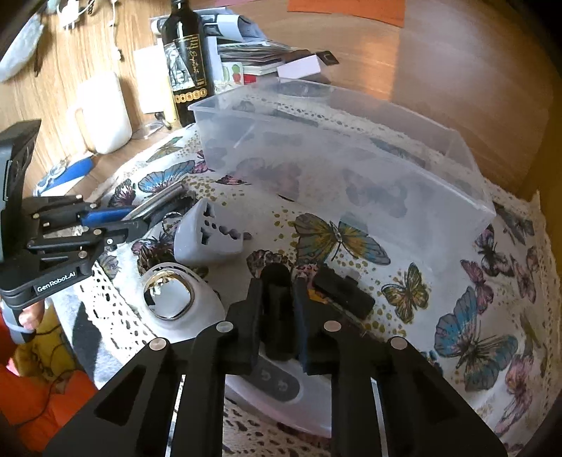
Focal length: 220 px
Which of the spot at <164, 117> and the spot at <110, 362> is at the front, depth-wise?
the spot at <110, 362>

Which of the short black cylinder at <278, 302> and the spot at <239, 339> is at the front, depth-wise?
the spot at <239, 339>

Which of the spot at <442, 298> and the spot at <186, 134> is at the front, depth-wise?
the spot at <442, 298>

